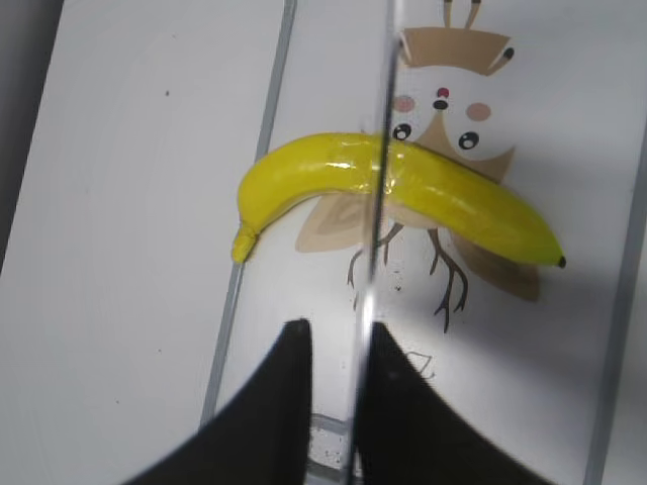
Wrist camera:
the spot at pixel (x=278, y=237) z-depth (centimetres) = 30
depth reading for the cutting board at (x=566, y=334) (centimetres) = 26
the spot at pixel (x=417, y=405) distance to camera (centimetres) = 8
